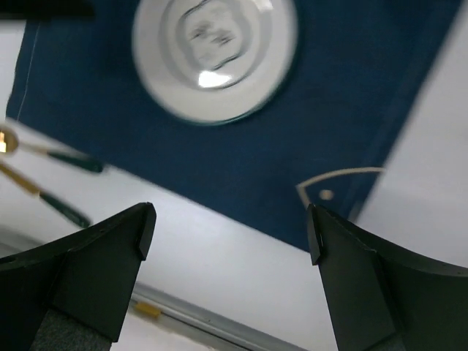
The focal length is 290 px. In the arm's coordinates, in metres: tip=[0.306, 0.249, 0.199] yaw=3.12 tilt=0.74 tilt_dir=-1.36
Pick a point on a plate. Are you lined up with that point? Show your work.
Plate: at (212, 58)
Going straight down, the gripper lands at: (269, 167)
Offset right in the image ≈ -0.064 m
Offset up in the image ≈ 0.118 m
Image right, in the arm's axes = (cos(yaw), sin(yaw)) = (cos(3.12), sin(3.12)) = (-1.000, 0.022)
Image up, in the arm's axes = (-sin(yaw), cos(yaw)) = (-0.022, -1.000)
Move = offset right × image right + offset up × image up = -0.064 × (-1.000, 0.022) + 0.118 × (-0.022, -1.000) = (0.061, -0.119) m
Target = tip + move = (0.306, 0.249) + (0.061, -0.119) = (0.367, 0.130) m
Length of the move = √(0.061² + (-0.119)²) = 0.134 m
Lined up (within 0.02 m)? 0.134 ≥ 0.02, so no
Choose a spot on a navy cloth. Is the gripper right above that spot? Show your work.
Navy cloth: at (337, 113)
Going straight down, the gripper lands at: (269, 167)
Offset right in the image ≈ 0.071 m
Offset up in the image ≈ 0.059 m
Image right, in the arm's axes = (cos(yaw), sin(yaw)) = (cos(3.12), sin(3.12)) = (-1.000, 0.022)
Image up, in the arm's axes = (-sin(yaw), cos(yaw)) = (-0.022, -1.000)
Move = offset right × image right + offset up × image up = 0.071 × (-1.000, 0.022) + 0.059 × (-0.022, -1.000) = (-0.072, -0.057) m
Target = tip + move = (0.306, 0.249) + (-0.072, -0.057) = (0.234, 0.192) m
Length of the move = √((-0.072)² + (-0.057)²) = 0.092 m
Lined up (within 0.02 m)? 0.092 ≥ 0.02, so no
